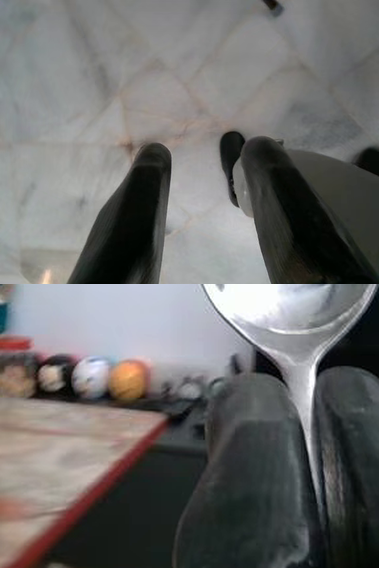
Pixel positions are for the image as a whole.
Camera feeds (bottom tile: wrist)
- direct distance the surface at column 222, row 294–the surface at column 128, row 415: 750 mm.
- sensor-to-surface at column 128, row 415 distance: 851 mm.
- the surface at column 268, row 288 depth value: 108 mm.
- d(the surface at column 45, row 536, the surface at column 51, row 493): 76 mm.
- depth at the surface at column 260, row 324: 108 mm.
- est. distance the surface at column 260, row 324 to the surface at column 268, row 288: 8 mm.
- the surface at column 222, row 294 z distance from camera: 109 mm.
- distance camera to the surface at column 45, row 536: 463 mm.
